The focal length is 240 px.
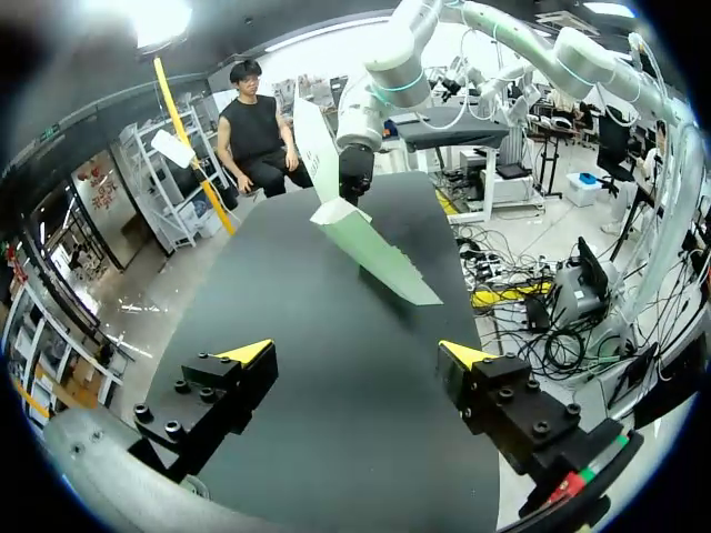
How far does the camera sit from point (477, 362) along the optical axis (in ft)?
0.254

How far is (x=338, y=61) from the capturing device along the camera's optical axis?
3300mm

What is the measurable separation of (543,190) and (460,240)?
1256mm

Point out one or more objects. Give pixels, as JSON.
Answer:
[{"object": "box", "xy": [372, 247]}]

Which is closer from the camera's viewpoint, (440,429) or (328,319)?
(440,429)

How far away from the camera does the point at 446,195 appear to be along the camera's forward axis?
6.385 feet

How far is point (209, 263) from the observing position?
2.159 meters

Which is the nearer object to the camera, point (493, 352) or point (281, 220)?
point (281, 220)

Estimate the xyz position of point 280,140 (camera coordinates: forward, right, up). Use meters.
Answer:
(1.504, -0.566, 0.888)

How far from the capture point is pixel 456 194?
1.890m

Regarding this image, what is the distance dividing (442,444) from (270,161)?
5.745 ft

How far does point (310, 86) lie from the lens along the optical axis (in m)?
3.692

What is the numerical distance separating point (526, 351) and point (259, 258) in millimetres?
1104

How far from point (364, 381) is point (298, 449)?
0.468 feet

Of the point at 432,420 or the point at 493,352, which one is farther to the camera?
the point at 493,352

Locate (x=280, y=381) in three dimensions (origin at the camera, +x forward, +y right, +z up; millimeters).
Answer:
(325, -122, -192)

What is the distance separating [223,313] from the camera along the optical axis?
1.527 feet

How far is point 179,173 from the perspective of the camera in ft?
7.709
